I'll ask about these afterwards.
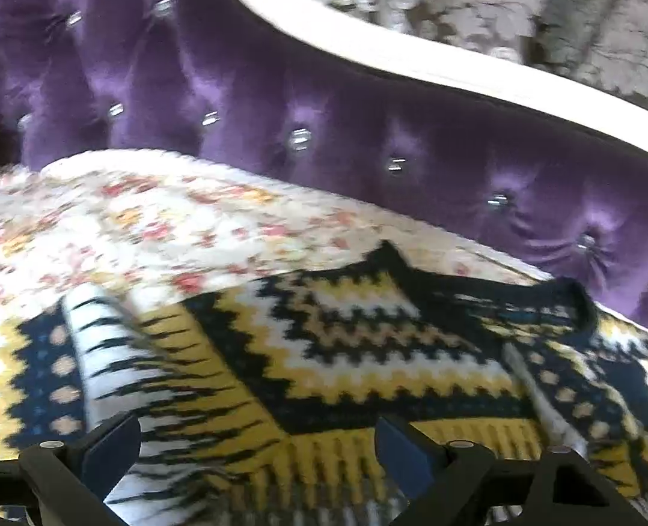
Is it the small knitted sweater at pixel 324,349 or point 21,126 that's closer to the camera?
small knitted sweater at pixel 324,349
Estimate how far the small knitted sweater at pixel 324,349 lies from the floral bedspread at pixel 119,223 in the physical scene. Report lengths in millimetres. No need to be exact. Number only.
187
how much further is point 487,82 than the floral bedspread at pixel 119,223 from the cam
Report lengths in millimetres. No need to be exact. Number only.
55
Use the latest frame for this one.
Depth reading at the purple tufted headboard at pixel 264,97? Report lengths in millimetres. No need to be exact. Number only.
396
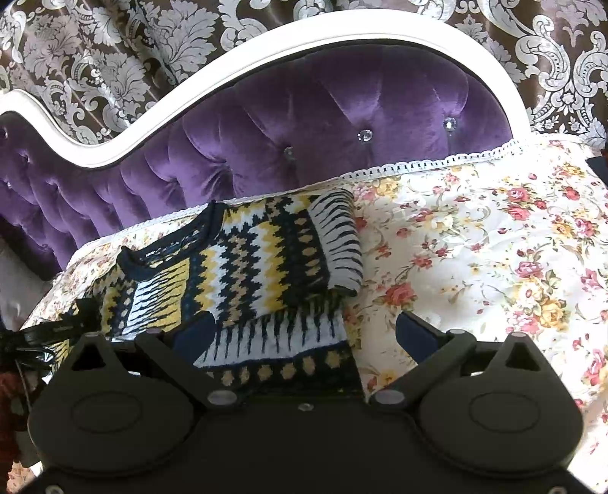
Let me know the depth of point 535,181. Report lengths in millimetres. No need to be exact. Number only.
227
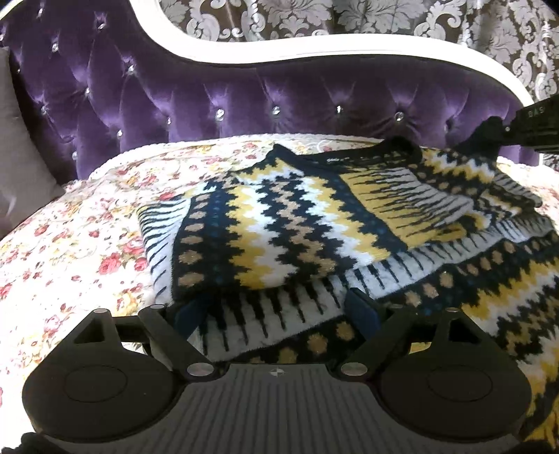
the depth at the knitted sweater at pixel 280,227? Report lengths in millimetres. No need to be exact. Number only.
182
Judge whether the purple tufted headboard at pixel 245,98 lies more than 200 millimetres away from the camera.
yes
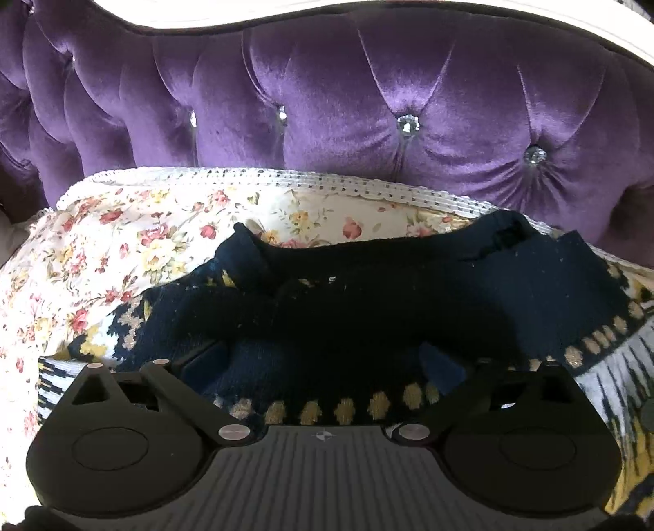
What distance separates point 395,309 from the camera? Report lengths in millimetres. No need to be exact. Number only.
142
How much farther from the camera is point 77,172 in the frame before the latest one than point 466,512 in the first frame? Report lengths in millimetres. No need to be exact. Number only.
310
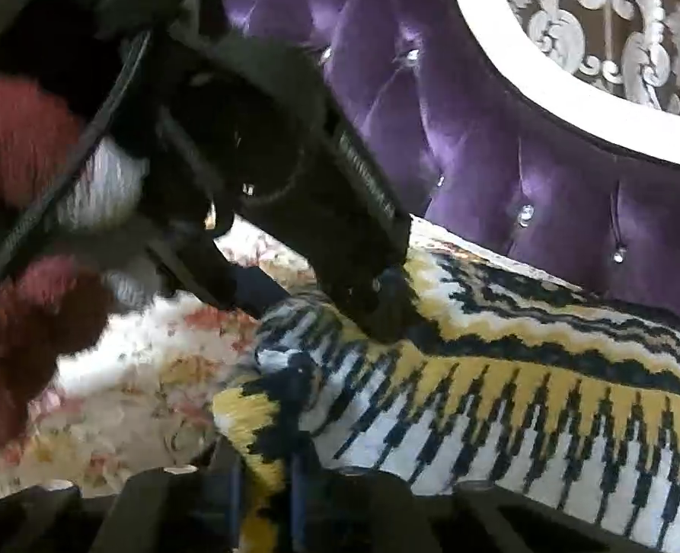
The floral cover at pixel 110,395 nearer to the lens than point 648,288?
yes
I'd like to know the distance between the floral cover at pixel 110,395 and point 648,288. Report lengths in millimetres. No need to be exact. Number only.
378
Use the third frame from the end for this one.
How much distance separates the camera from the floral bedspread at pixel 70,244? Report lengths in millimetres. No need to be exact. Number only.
200
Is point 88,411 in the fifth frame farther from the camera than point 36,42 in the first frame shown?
no
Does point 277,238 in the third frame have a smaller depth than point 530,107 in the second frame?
yes
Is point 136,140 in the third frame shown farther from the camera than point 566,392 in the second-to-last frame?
yes
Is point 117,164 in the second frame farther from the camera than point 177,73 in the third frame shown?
yes
